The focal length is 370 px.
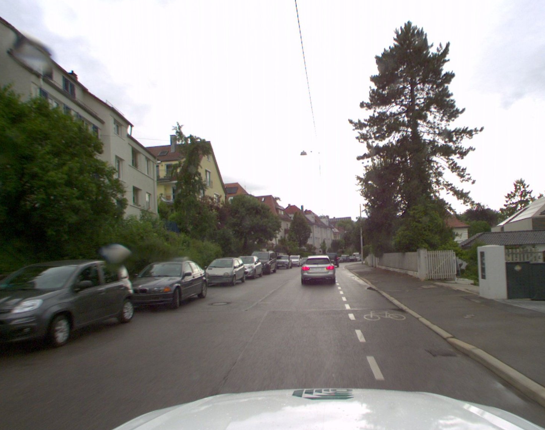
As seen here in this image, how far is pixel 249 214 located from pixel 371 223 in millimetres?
20993

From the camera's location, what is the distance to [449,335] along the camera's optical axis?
607 centimetres

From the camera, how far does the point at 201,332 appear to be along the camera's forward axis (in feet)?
25.0

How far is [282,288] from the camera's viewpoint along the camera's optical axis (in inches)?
666

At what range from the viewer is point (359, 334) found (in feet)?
22.2

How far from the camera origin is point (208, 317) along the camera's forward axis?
9321 millimetres

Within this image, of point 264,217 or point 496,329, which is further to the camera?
point 264,217

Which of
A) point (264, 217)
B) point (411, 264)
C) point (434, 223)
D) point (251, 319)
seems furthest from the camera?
point (264, 217)

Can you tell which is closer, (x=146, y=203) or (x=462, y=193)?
(x=462, y=193)

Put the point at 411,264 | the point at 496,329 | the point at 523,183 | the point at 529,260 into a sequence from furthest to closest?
the point at 523,183 → the point at 411,264 → the point at 529,260 → the point at 496,329

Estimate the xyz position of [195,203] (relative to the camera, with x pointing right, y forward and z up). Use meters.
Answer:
(-6.18, 31.98, 0.83)

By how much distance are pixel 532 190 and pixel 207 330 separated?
266 ft

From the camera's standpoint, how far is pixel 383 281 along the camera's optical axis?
17.6 metres

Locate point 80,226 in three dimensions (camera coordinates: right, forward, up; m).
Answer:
(-6.94, 14.61, -0.48)

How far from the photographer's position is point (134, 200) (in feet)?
99.6

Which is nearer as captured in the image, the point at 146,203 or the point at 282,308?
the point at 282,308

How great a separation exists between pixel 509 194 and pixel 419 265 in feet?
224

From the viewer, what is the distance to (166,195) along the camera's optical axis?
155 feet

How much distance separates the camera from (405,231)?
20.4 m

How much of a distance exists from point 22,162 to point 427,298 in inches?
531

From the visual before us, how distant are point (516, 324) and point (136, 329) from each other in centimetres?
782

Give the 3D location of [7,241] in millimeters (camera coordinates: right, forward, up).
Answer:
(-9132, 14120, -995)

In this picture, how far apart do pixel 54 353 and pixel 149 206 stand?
27293mm
